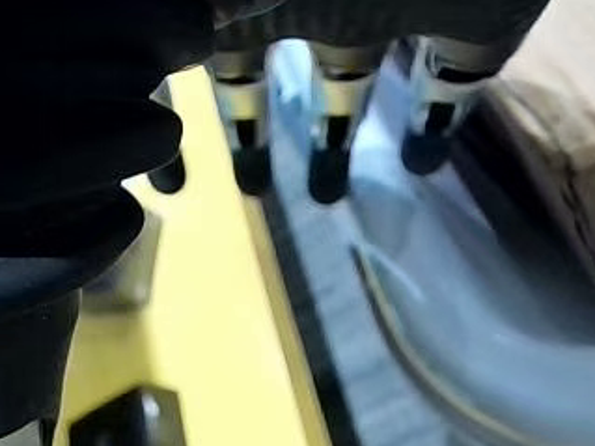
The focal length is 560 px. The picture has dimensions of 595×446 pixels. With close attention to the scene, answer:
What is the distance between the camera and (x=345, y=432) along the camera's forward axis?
23.62 inches

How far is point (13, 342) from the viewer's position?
58 millimetres

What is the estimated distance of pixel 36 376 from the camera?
62mm

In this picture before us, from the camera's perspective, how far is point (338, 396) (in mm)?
619

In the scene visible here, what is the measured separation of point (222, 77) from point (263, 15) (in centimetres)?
3.4

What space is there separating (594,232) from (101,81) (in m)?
0.120

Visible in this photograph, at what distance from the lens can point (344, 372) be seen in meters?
0.625

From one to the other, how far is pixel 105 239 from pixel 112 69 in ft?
0.061

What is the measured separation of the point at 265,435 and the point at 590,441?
0.390 meters

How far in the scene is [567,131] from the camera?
0.121m

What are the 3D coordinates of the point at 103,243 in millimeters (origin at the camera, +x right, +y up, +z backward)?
(-22, -2, -62)

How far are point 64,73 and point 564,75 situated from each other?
109 millimetres

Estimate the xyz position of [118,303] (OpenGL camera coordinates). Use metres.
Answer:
(-0.183, -0.082, -0.560)

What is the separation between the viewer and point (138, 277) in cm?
56.7

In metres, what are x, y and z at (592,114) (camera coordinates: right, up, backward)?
(0.059, 0.021, -0.121)

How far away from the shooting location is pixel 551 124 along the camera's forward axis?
0.406 feet

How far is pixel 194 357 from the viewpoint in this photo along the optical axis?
519 mm
